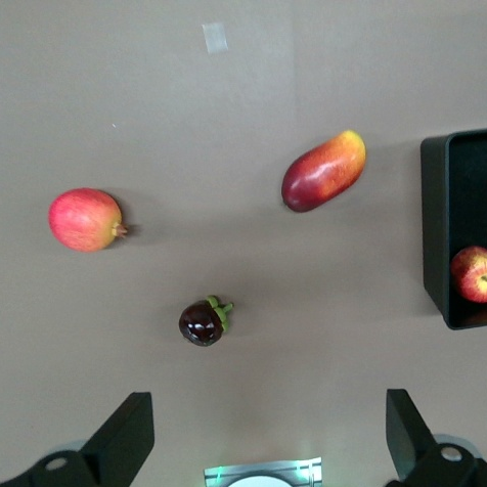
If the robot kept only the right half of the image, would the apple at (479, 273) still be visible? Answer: yes
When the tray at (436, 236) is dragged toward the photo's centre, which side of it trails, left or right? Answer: right
